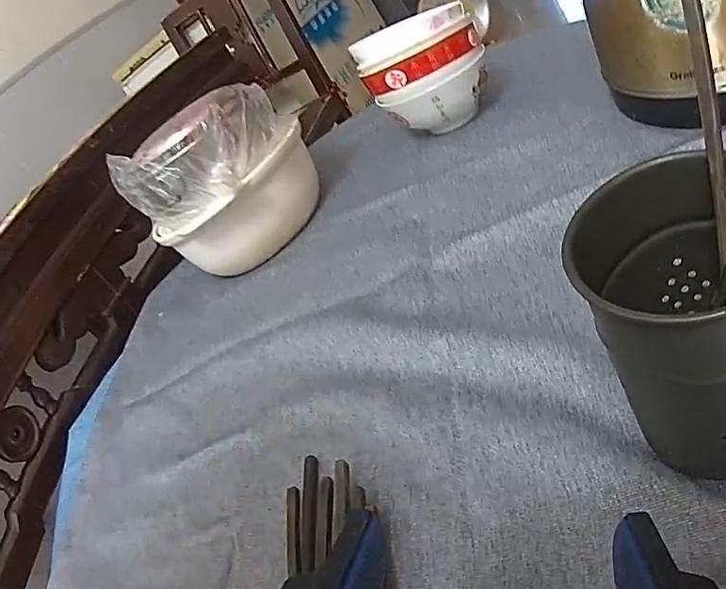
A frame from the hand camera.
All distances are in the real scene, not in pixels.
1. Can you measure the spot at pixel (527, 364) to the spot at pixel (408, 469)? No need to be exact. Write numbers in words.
eight centimetres
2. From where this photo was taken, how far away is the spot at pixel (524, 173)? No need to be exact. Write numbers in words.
forty-two centimetres
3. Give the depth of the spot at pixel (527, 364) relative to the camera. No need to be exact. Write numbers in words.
twenty-eight centimetres
